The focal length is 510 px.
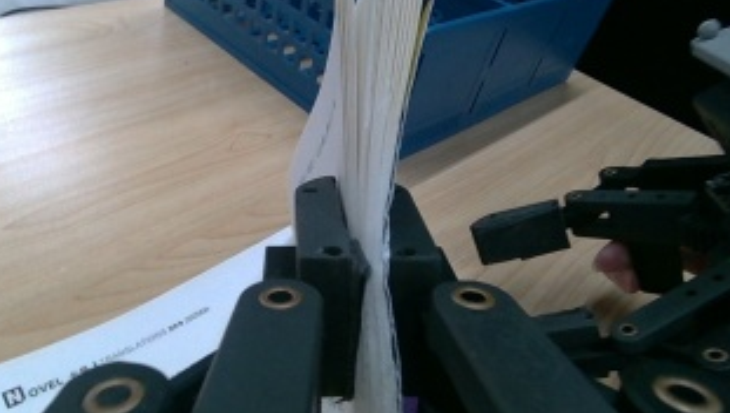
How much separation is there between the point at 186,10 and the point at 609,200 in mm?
340

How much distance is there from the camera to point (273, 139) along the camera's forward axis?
0.317 meters

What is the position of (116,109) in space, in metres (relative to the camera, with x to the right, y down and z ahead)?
(-0.153, -0.060, 0.302)

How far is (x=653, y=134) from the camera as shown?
1.419 ft

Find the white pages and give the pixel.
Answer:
[369,87]

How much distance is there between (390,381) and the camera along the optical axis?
0.258ft

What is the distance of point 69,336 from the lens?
18.9 cm

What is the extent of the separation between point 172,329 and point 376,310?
0.488 ft

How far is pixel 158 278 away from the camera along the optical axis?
220 millimetres

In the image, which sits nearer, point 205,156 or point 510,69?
point 205,156

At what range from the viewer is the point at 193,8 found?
1.297 ft

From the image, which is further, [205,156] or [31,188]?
[205,156]

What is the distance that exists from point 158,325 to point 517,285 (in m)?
0.178

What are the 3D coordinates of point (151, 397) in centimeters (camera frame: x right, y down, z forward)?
(-2.5, 2.2, 5.6)

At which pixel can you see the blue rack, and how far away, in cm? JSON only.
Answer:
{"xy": [508, 26], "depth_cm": 32.5}

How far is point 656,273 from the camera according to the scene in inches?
9.01

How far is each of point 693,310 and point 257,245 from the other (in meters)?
0.175

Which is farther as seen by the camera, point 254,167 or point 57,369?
point 254,167

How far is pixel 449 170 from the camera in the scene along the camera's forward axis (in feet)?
1.097
